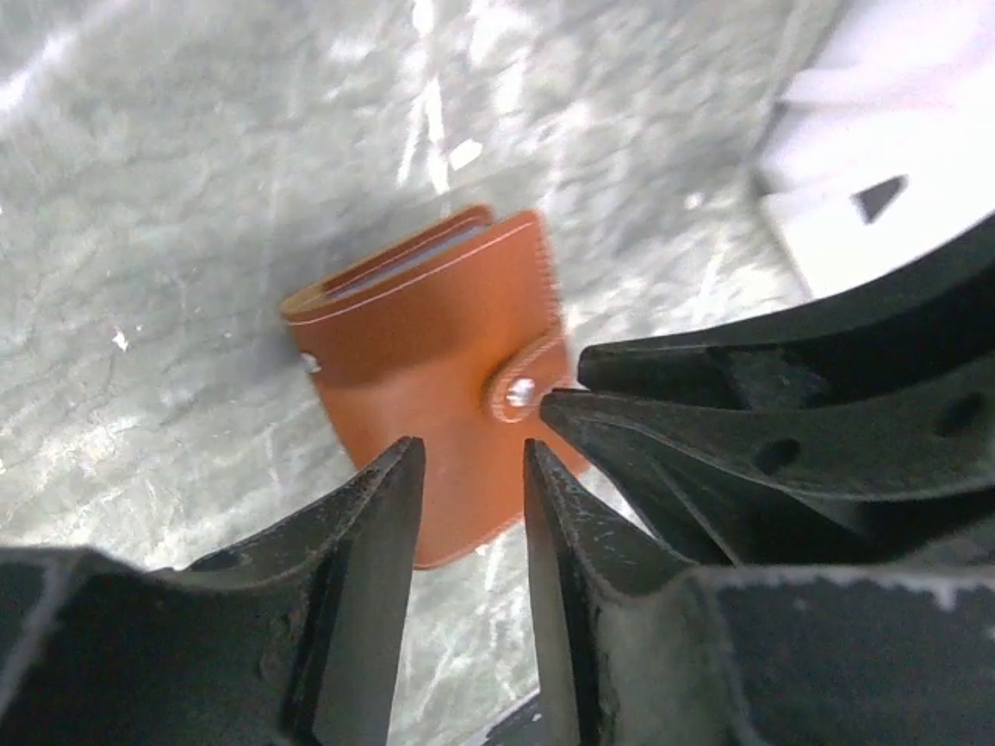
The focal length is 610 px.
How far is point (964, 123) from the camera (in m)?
0.199
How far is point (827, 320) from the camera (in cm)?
13.3
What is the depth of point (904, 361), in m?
0.123
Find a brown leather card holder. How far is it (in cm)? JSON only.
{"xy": [432, 341], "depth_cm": 17.3}
